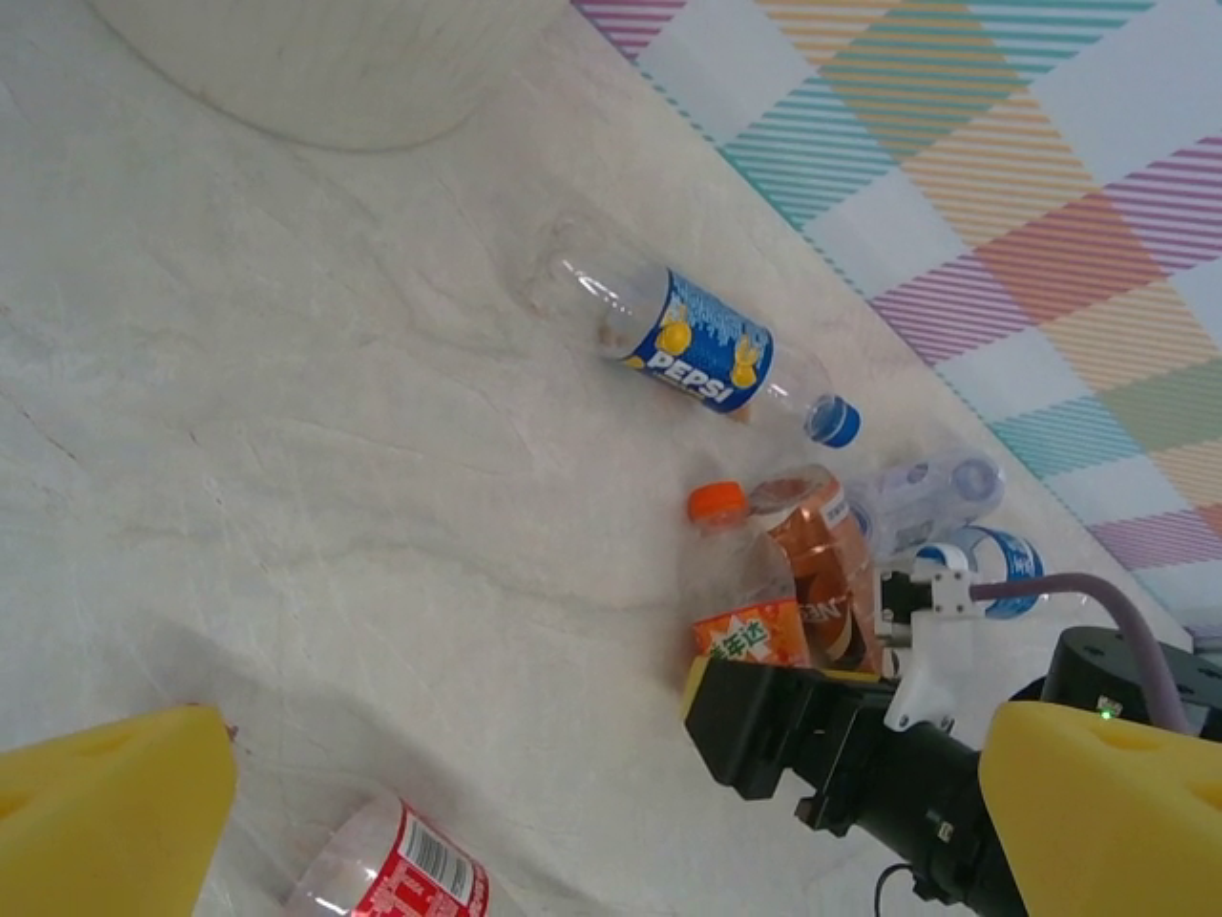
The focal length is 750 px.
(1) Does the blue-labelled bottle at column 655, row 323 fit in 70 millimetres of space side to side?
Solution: yes
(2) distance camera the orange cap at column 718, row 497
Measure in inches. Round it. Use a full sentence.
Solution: The camera sees the orange cap at column 718, row 497 at a depth of 16 inches.
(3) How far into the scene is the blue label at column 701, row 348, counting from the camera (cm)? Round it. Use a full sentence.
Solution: From the viewpoint of this photo, the blue label at column 701, row 348 is 40 centimetres away.
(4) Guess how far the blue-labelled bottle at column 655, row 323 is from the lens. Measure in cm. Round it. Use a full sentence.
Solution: The blue-labelled bottle at column 655, row 323 has a depth from the camera of 38 centimetres.
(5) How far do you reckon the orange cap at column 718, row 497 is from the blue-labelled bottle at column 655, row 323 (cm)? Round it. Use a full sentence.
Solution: The distance of the orange cap at column 718, row 497 from the blue-labelled bottle at column 655, row 323 is about 10 centimetres.
